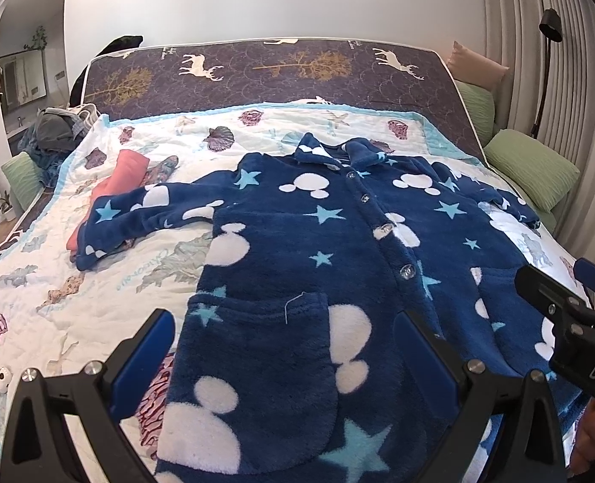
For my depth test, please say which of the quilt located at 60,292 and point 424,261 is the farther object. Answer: The quilt located at 60,292.
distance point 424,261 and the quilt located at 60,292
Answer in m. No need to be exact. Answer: Roughly 0.60 m.
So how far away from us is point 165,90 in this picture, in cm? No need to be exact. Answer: Roughly 90 cm.
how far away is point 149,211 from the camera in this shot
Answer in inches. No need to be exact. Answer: Roughly 15 in.
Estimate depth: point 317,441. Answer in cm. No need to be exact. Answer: Roughly 12 cm.
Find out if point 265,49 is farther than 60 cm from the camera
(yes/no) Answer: Yes.
